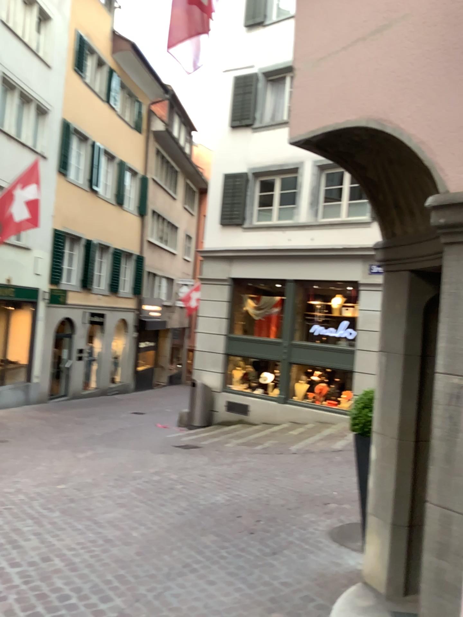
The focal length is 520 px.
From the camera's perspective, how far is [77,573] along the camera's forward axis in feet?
11.5

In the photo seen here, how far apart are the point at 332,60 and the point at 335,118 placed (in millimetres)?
313

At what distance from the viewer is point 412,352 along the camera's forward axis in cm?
316

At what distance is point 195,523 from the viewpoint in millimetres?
4559

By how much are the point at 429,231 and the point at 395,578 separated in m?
2.07

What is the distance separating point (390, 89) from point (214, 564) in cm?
335

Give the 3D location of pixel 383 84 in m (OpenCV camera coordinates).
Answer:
(0.69, -1.01, 2.35)

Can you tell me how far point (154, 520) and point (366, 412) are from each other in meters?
2.14

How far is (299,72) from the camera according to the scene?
9.08ft

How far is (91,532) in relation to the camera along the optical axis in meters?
4.18

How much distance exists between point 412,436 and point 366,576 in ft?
3.09

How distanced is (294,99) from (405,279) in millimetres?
1278

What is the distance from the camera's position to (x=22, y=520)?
4.29m

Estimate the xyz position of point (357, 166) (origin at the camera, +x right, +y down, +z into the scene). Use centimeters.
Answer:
(75, -84, 309)

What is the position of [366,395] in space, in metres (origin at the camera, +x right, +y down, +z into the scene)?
(0.99, 0.66, 3.82)

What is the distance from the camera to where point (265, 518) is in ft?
15.6

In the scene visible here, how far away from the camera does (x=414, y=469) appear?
3182mm

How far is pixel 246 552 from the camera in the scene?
4039mm
